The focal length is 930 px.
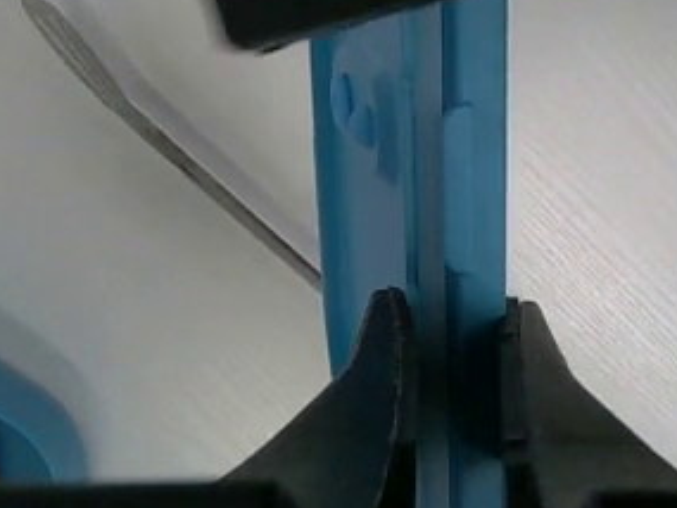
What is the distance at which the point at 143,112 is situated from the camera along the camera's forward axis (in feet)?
1.268

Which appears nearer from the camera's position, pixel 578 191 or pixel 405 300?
pixel 405 300

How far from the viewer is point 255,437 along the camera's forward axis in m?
0.396

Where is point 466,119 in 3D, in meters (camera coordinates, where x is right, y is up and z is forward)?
(0.017, 0.018, 0.120)

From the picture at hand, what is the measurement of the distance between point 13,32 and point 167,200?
9.0 cm

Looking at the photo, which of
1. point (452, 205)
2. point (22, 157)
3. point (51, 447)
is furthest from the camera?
point (22, 157)

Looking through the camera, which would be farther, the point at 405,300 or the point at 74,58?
the point at 74,58

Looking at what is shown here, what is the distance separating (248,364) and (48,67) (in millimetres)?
143

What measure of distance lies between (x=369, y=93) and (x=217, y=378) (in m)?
0.249

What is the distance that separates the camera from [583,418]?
0.093 meters

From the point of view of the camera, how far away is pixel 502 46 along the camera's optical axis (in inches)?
4.68

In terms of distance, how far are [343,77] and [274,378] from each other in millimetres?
234

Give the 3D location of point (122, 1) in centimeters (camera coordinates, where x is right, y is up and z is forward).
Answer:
(-8.5, 10.2, 38.3)

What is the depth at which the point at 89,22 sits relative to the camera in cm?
38.5

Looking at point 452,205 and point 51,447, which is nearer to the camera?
point 452,205

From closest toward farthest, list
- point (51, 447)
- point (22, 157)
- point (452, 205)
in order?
point (452, 205), point (51, 447), point (22, 157)

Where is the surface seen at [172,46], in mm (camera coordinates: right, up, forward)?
(-66, 84, 384)

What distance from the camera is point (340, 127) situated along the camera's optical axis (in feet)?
0.603

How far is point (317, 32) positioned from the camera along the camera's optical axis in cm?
7.0

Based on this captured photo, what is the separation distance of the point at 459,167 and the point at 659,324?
294mm

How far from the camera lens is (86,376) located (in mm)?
396

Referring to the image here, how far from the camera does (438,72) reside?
0.388ft

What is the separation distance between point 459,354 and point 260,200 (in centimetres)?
26.5
